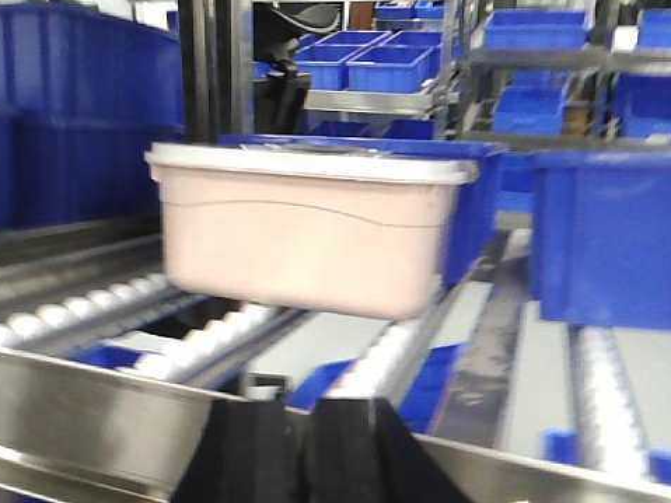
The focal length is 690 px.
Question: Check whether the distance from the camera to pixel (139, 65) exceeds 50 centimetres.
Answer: Yes

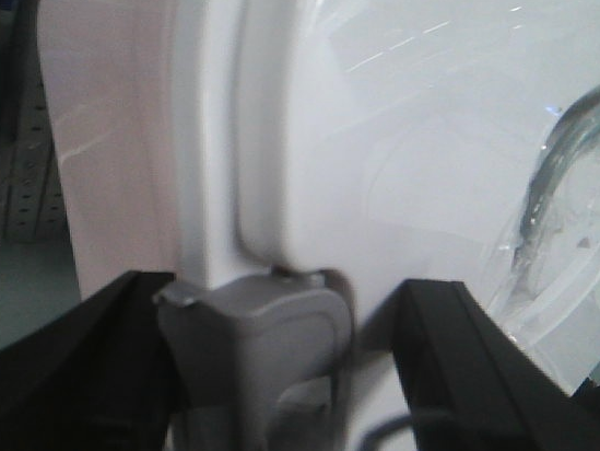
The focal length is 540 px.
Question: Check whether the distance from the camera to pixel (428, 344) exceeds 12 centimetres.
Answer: No

